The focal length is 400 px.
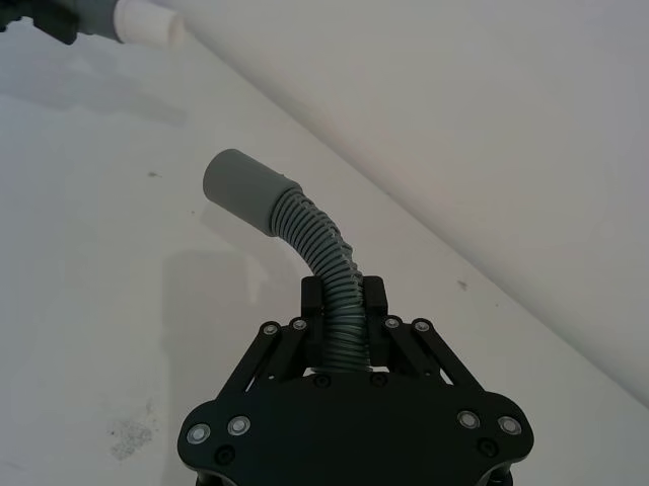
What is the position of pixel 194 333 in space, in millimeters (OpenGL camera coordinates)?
(-84, -58, -252)

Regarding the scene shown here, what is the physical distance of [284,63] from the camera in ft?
1.423

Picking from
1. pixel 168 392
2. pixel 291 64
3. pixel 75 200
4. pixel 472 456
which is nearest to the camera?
pixel 472 456

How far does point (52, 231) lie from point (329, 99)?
0.288m

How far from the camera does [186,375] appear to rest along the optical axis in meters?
0.238

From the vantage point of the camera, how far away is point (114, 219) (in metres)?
0.273

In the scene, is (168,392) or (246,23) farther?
(246,23)

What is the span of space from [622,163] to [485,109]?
109mm

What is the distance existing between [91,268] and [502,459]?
248mm

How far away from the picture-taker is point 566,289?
14.57 inches

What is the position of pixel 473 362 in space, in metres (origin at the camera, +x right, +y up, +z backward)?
(0.119, -0.097, -0.321)

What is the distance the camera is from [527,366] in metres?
0.343

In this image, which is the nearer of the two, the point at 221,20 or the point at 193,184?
the point at 193,184

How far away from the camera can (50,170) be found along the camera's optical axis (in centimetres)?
27.5

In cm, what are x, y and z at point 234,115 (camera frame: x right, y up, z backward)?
(-8.6, 11.9, -37.3)

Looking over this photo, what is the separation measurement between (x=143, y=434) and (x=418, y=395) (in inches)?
6.79

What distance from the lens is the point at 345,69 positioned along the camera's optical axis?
0.393 m

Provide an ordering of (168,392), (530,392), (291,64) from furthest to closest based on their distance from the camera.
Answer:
(291,64)
(530,392)
(168,392)

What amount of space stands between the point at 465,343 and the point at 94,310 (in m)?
0.274

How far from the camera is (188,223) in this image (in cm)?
29.3

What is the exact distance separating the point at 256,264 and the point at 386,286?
0.109 metres

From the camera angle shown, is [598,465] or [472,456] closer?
[472,456]

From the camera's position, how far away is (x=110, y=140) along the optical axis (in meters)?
0.306
